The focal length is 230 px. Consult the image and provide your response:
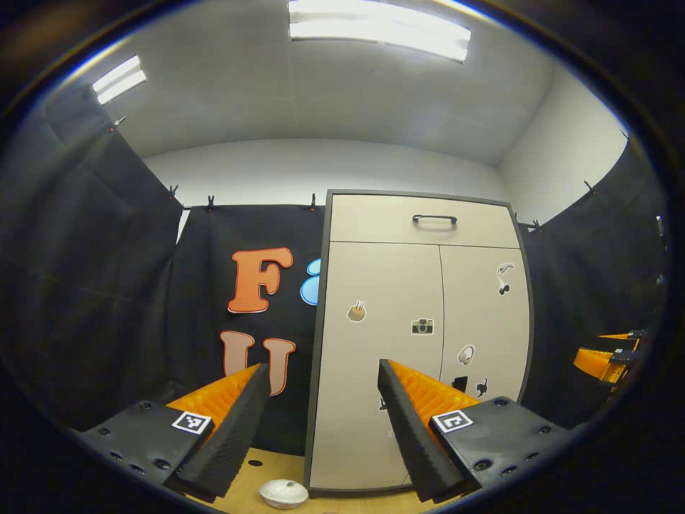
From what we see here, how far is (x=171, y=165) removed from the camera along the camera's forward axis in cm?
199.3

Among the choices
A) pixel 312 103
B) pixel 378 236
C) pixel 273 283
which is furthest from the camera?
pixel 312 103

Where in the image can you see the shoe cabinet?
(422, 336)

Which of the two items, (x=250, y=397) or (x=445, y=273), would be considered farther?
(x=445, y=273)

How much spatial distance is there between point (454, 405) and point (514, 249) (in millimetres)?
572

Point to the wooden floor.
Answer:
(265,467)

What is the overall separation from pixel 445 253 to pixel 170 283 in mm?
1044

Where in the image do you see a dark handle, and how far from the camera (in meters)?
(434, 218), 0.545 meters

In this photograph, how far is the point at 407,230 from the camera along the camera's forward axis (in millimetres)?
533

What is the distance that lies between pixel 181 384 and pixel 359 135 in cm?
294.0

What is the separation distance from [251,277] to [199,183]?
183.6 cm

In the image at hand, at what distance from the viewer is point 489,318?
16.91 inches

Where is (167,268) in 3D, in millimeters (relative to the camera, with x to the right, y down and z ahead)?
(-774, 54, 795)

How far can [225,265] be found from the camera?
929 millimetres

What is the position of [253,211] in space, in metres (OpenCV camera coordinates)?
(-0.442, -0.261, 1.062)

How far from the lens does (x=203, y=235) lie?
3.202 feet

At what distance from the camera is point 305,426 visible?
0.672 metres

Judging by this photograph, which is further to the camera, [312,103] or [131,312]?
[312,103]

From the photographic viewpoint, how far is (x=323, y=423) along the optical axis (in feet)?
1.159

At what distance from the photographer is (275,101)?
5.870 ft
